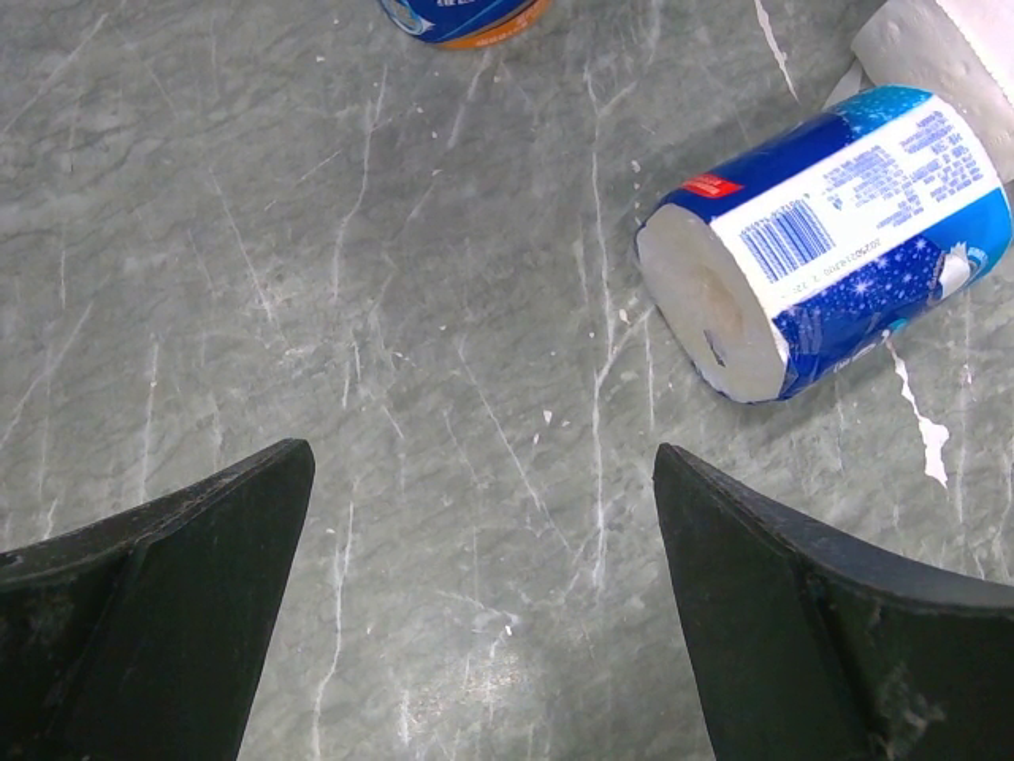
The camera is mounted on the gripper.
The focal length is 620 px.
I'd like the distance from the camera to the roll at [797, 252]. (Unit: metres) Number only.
0.231
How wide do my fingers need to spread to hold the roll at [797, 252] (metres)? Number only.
0.092
